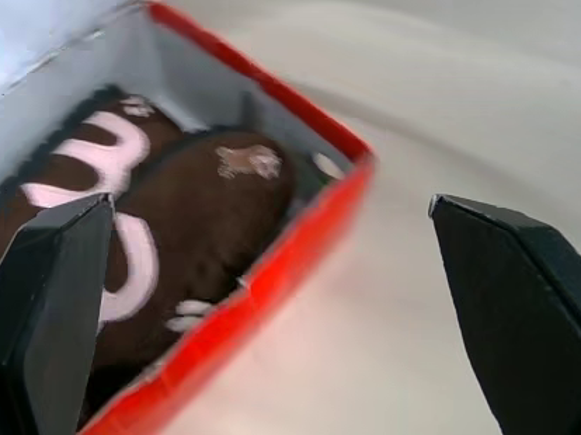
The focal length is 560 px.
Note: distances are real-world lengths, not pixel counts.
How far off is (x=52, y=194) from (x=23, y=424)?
0.179 metres

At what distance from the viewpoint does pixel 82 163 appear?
232 millimetres

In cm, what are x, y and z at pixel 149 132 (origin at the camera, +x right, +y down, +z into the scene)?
(-6.5, -3.9, 25.0)

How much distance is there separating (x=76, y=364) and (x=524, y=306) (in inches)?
2.44

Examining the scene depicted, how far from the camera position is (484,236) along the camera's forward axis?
8.9cm

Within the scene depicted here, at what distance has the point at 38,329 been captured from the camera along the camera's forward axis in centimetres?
6.3

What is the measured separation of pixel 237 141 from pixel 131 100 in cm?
6.3

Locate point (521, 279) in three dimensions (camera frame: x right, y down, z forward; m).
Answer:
(0.031, 0.008, 0.079)

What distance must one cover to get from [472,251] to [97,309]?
0.206 feet

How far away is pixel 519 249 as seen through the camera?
0.261 ft

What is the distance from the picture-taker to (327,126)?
0.231 metres

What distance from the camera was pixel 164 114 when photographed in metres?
0.267

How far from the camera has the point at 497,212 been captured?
0.091 metres

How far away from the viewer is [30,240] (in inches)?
2.91

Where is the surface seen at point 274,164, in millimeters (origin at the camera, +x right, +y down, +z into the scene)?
(-7, -23, 238)

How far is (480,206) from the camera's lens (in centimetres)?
9.7

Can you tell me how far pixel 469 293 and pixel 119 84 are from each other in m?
0.220
